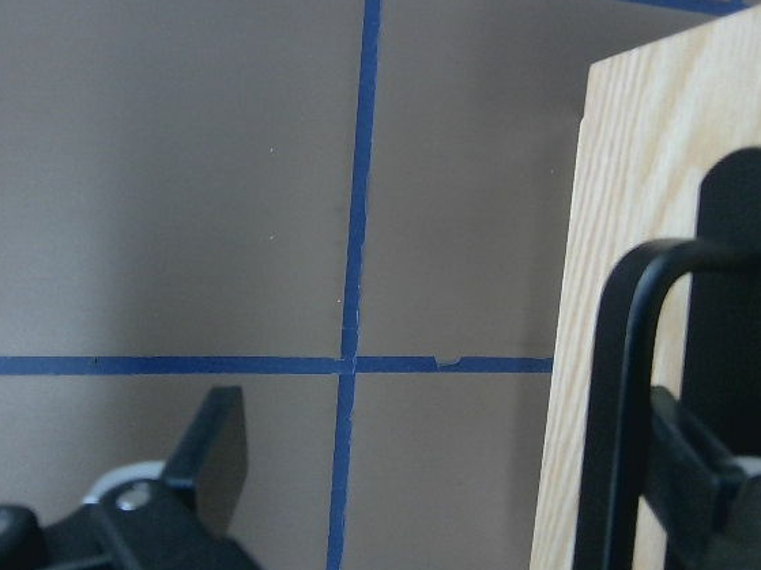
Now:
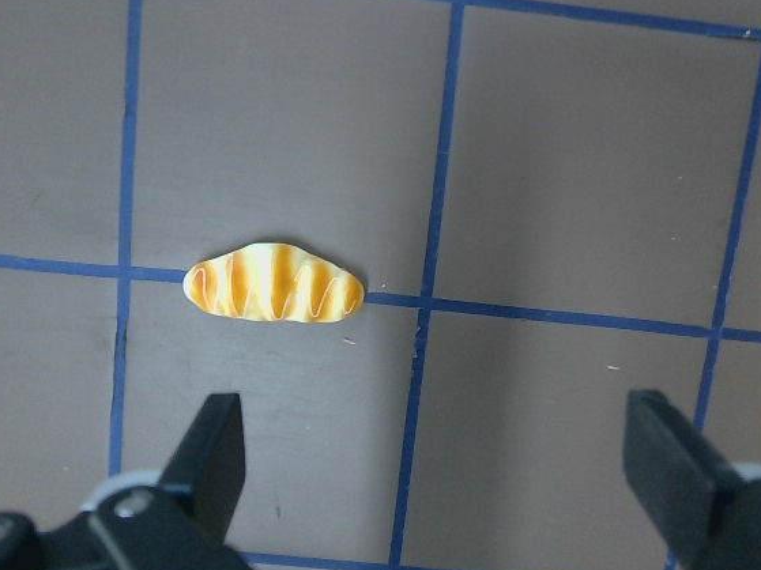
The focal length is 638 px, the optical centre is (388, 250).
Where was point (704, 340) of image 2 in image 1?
[333, 377]
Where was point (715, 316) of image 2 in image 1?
[344, 342]
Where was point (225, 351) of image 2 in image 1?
out of view
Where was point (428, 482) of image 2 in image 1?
out of view
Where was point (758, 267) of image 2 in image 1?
[396, 269]
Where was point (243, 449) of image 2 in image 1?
on the gripper
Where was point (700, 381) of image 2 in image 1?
[334, 434]
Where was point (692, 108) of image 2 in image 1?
[277, 48]
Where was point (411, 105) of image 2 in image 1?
out of view
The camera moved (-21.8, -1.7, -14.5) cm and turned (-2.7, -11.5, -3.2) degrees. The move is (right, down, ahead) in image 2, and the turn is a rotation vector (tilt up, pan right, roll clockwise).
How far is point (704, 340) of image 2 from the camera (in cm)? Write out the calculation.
Match in image 1: (333, 377)
Lens distortion: small
Without the rotation = (333, 377) rotated by (2.7, 11.5, 3.2) degrees = (455, 346)
Parallax in x = 455 − 704 = -249 px
Pixels from centre = 455 − 388 = 67 px
Depth = (focal length × move right − pixels from centre × move ahead) ÷ parallax = (638 × (-21.8) − 67 × (-14.5)) ÷ (-249) = (-13908.4 − (-971.5)) ÷ (-249) = -12936.9 ÷ (-249) = 52.0 cm
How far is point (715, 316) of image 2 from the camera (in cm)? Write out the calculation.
Match in image 1: (344, 342)
Lens distortion: small
Without the rotation = (344, 342) rotated by (2.7, 11.5, 3.2) degrees = (468, 313)
Parallax in x = 468 − 715 = -247 px
Pixels from centre = 468 − 388 = 80 px
Depth = (focal length × move right − pixels from centre × move ahead) ÷ parallax = (638 × (-21.8) − 80 × (-14.5)) ÷ (-247) = (-13908.4 − (-1160)) ÷ (-247) = -12748.4 ÷ (-247) = 51.6 cm
